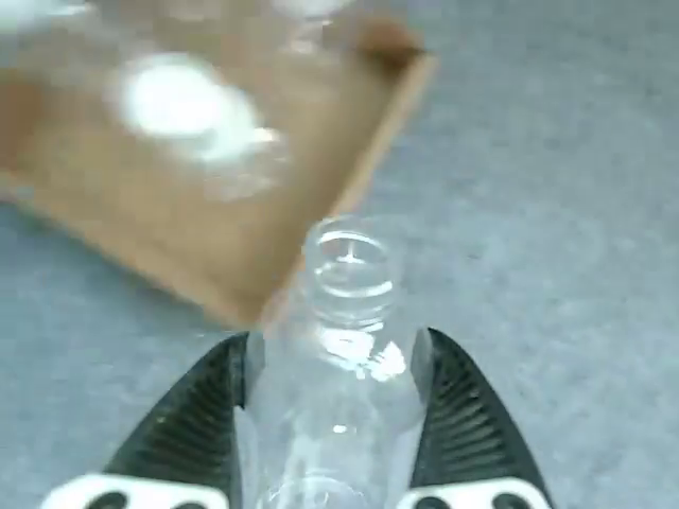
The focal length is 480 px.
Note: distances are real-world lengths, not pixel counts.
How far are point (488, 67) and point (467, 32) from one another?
21mm

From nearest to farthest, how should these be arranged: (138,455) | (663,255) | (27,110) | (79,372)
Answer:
1. (138,455)
2. (27,110)
3. (79,372)
4. (663,255)

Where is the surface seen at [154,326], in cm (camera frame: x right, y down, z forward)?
(-10.4, 3.8, 25.4)

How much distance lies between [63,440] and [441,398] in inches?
9.66

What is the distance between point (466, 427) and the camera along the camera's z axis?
0.091 metres

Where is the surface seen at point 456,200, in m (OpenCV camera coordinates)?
(0.057, -0.029, 0.258)

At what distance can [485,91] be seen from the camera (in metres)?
0.251

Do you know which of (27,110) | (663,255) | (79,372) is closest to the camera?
(27,110)

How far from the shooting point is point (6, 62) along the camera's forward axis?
0.225m

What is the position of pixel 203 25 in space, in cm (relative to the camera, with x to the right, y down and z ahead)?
(-7.2, -11.1, 23.2)

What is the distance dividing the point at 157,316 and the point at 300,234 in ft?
0.286

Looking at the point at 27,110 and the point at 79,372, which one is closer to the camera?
the point at 27,110

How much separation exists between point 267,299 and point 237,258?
0.027 metres

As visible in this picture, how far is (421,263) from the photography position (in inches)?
10.29

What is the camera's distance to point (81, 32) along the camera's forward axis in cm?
22.7

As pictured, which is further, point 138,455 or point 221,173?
point 221,173

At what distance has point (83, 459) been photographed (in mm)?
261

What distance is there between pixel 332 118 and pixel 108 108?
109 millimetres

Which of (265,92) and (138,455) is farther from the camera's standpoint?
(265,92)

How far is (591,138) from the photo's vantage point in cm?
26.0

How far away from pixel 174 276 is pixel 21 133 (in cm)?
10.0

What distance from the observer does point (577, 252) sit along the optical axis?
0.269m

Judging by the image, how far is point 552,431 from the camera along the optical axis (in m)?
0.284
